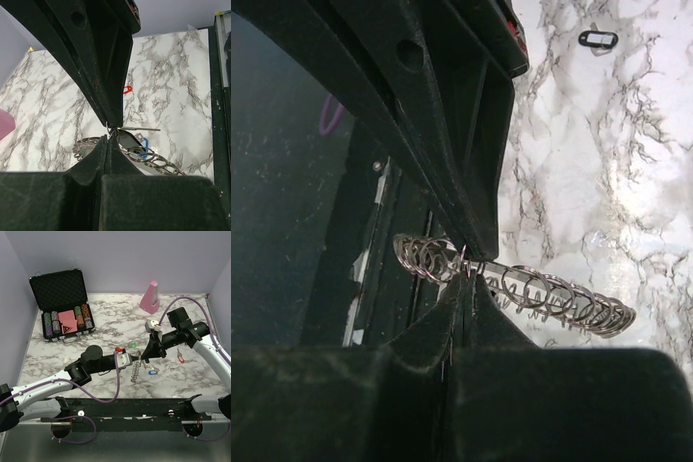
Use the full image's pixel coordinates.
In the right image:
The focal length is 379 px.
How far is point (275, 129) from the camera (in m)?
0.53
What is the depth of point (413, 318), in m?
0.41
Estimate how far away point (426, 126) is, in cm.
12.6
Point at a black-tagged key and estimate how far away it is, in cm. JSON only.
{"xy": [595, 39], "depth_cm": 46.6}
